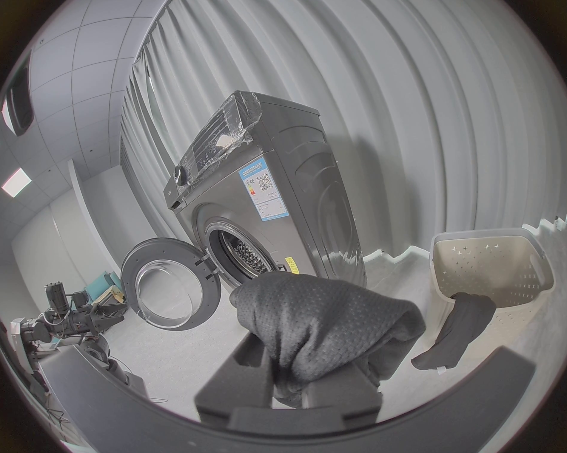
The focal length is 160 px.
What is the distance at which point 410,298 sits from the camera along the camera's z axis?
0.536 meters

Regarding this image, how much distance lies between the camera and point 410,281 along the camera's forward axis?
60.5cm

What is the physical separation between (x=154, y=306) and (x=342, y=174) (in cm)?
107.2

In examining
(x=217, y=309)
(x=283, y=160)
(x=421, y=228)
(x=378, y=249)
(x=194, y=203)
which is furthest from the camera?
(x=217, y=309)

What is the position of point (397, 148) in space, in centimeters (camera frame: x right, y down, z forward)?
(52.1, -35.9, 56.6)

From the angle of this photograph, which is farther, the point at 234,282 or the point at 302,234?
the point at 234,282

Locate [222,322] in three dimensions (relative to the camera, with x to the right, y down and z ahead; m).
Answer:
(-0.409, 0.642, 0.896)

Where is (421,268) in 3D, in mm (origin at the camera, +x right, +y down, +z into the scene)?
(719, 219, 628)

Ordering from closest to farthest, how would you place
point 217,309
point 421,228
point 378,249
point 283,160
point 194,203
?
point 283,160, point 194,203, point 421,228, point 378,249, point 217,309

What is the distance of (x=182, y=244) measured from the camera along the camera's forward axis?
0.556 m

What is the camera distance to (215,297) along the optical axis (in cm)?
62.7

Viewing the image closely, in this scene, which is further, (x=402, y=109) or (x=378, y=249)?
(x=378, y=249)

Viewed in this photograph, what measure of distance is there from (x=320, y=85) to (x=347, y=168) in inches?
16.85

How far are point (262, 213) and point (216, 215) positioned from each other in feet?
0.629

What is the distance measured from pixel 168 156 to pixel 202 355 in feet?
5.594

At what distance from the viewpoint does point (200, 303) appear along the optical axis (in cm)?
60.1

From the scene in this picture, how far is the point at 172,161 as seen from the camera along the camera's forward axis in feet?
4.059

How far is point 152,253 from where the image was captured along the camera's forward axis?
497 millimetres

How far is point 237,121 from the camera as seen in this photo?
0.217m

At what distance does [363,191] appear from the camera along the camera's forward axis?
2.401ft

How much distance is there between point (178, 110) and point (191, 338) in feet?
5.657

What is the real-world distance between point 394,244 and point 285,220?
75.7 cm

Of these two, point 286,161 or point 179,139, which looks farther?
point 179,139
